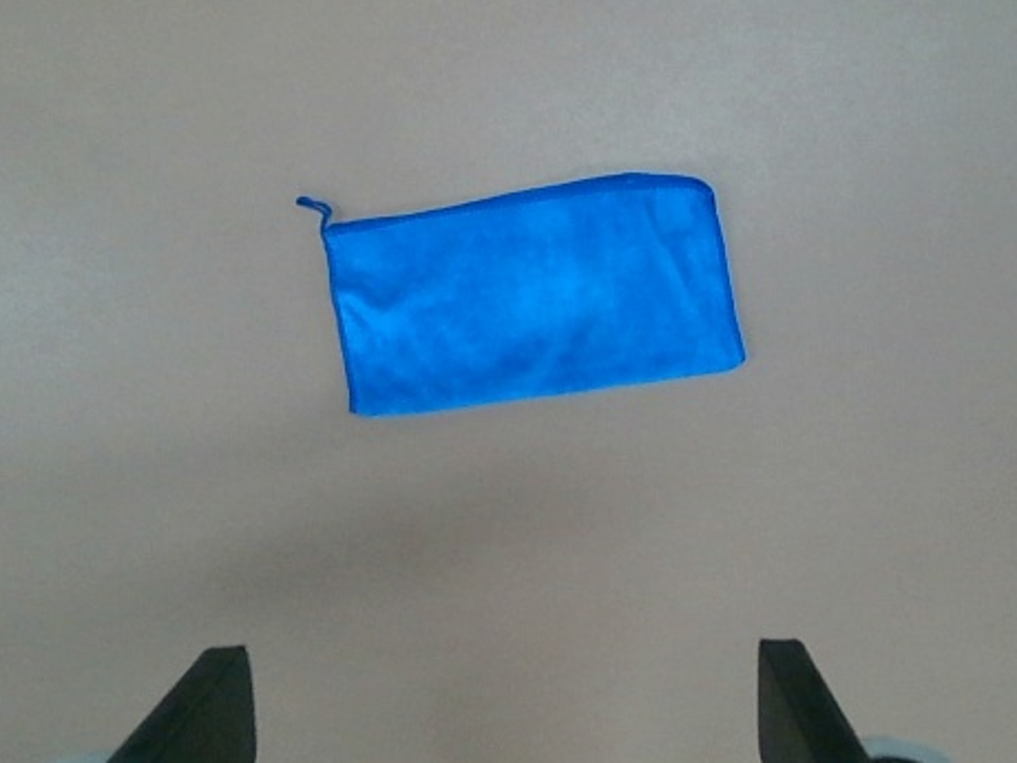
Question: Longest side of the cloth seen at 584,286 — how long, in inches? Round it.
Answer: Approximately 11 inches

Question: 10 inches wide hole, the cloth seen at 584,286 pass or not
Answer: Yes

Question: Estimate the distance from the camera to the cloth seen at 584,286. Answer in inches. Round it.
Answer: Approximately 25 inches

